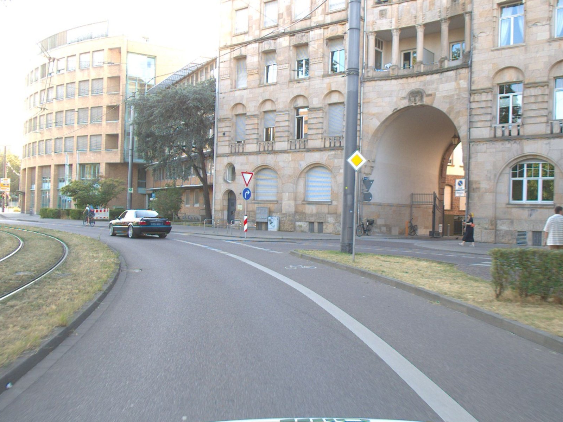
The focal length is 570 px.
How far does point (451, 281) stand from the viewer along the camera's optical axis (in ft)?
39.0

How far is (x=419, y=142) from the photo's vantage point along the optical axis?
1636 inches

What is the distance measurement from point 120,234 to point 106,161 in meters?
46.5

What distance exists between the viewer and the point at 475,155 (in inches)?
1245

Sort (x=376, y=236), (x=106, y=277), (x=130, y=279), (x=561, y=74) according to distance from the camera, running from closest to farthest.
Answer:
(x=106, y=277) < (x=130, y=279) < (x=561, y=74) < (x=376, y=236)

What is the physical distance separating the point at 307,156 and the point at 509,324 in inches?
1274

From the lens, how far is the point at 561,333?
6466 mm

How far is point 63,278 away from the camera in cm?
1185

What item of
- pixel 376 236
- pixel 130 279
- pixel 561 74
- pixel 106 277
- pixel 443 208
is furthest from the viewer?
pixel 443 208

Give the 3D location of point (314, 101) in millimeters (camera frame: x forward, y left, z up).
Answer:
(38908, -2272, 7154)

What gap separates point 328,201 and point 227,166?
10.1m

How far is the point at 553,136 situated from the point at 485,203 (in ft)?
15.6

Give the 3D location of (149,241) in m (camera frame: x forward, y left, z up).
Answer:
(26.14, 6.04, -1.33)

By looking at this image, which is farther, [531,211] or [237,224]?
[237,224]

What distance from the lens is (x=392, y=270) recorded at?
13851 millimetres

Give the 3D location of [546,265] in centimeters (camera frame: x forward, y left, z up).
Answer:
(860, -406, -80)

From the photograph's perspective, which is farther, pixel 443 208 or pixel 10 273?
pixel 443 208

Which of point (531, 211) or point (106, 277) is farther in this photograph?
point (531, 211)

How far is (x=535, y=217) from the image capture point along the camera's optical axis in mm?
29705

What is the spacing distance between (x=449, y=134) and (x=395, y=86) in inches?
392

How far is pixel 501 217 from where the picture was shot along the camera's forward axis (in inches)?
1214

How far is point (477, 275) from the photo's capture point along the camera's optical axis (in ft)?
46.8

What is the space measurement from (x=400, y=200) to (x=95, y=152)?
47940mm
